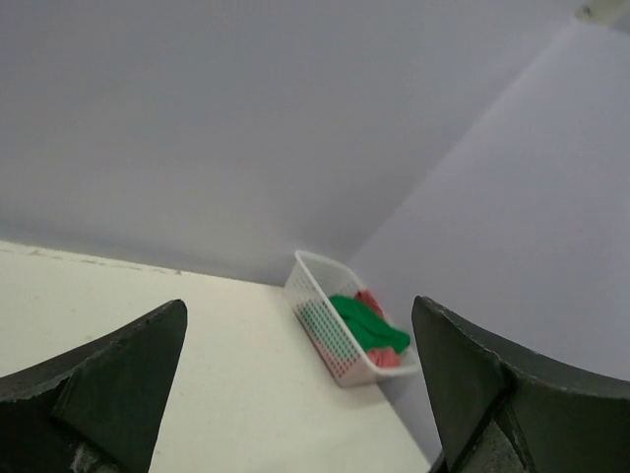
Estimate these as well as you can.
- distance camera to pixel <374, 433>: 76.2cm
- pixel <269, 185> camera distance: 73.4cm
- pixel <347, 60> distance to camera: 62.9cm
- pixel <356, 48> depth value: 62.2cm
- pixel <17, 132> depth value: 45.1cm
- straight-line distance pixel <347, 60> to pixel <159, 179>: 36.0cm
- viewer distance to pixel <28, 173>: 48.8cm
